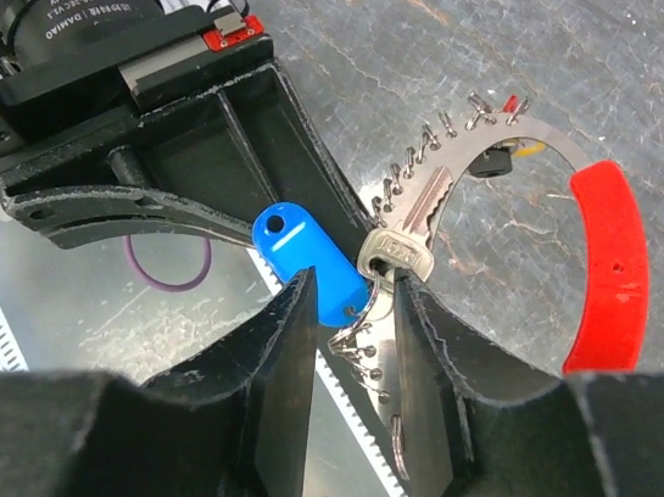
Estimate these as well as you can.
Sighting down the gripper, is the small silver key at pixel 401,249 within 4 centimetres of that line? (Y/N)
Y.
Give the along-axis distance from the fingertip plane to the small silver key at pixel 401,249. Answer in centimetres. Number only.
2.7
